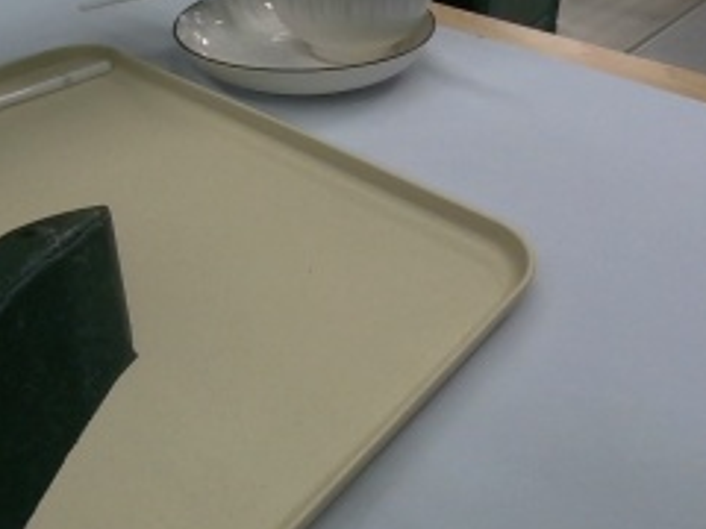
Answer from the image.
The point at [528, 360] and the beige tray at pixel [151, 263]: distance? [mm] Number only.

171

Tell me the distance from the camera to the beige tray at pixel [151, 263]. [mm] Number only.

297

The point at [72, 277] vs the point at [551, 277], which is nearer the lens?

point at [72, 277]

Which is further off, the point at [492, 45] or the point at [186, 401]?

point at [492, 45]

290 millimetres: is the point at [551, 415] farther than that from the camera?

no

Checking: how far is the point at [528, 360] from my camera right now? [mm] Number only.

247

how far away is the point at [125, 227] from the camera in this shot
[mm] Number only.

318

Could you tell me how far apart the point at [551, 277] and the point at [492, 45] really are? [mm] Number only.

274

